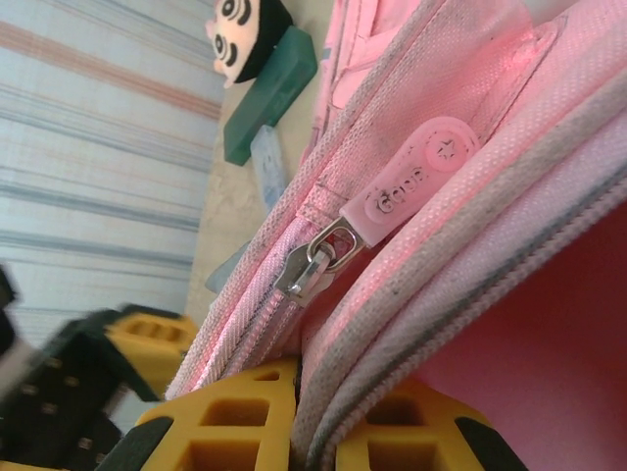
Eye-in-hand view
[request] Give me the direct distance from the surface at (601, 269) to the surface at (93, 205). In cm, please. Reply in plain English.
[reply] Going straight from the surface at (601, 269) to the surface at (93, 205) covers 70.4 cm.
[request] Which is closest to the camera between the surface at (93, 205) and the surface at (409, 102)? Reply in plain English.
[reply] Of the two, the surface at (93, 205) and the surface at (409, 102), the one nearest the camera is the surface at (409, 102).
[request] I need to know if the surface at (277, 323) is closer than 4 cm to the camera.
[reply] No.
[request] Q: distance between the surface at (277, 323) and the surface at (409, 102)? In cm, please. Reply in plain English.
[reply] Taking depth into account, the surface at (277, 323) and the surface at (409, 102) are 5.5 cm apart.
